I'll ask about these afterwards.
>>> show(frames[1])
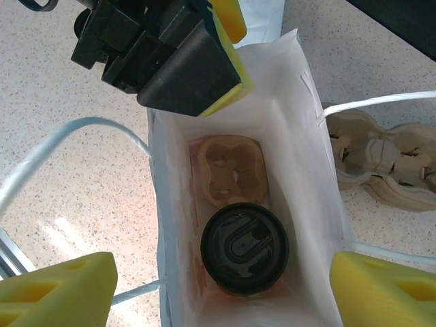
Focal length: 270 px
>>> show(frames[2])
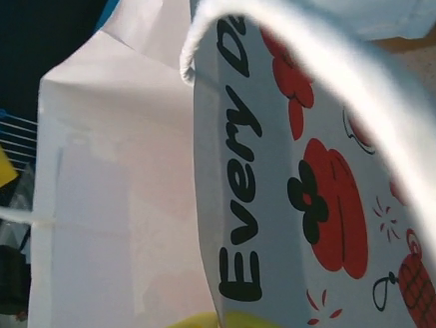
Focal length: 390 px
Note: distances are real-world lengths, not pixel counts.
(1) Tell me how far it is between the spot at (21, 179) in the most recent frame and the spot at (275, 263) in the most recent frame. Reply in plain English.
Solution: About 83.9 cm apart.
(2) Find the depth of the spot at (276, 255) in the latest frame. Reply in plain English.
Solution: It's roughly 11.4 cm from the lens.
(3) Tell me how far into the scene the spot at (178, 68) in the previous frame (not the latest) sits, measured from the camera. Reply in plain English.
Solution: It's about 12.8 cm away.
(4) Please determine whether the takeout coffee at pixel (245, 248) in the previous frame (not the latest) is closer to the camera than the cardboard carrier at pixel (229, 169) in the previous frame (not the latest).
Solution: yep
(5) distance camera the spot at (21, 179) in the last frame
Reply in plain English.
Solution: The spot at (21, 179) in the last frame sits about 82.8 cm away.
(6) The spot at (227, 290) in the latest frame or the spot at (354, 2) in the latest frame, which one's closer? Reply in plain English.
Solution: the spot at (227, 290) in the latest frame
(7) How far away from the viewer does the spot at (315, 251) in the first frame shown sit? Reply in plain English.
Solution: Roughly 20.8 cm from the viewpoint.
